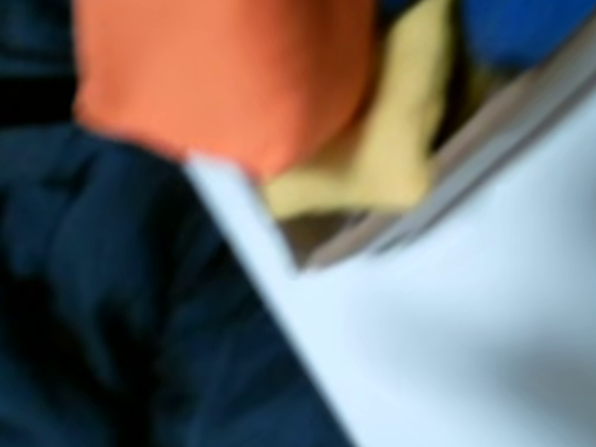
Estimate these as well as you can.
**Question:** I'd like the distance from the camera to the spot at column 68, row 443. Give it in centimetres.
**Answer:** 48.5 centimetres

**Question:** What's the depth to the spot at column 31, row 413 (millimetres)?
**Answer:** 493 millimetres

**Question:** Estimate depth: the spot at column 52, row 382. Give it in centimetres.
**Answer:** 49.3 centimetres

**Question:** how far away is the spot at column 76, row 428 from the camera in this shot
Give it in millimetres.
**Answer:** 484 millimetres

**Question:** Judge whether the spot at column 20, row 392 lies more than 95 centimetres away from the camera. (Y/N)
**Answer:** N

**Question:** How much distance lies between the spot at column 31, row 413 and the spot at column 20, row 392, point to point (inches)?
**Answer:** 0.9 inches

